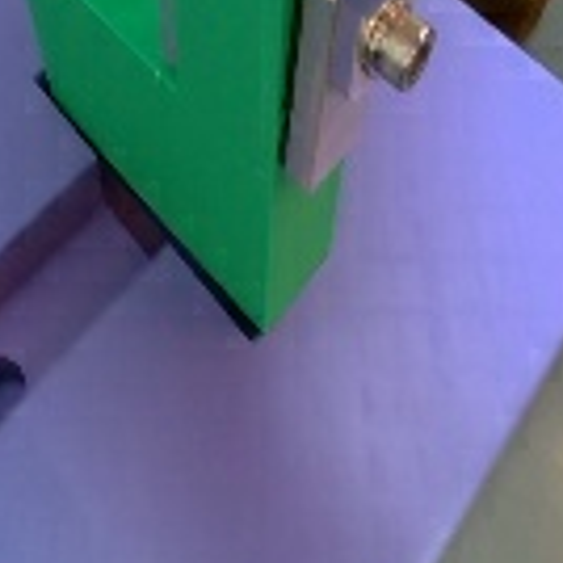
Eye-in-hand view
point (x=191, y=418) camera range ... 18 centimeters.
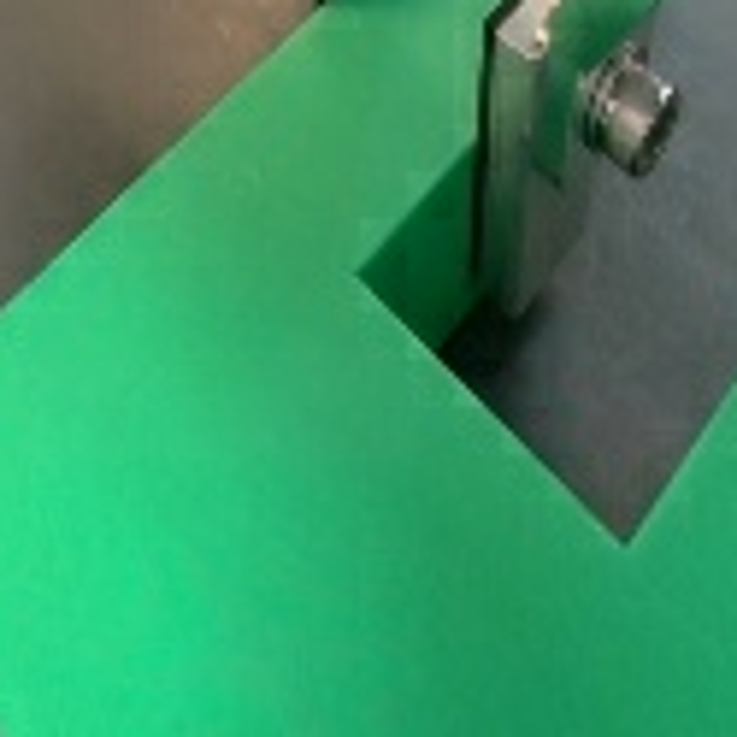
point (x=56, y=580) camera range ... 11 centimeters.
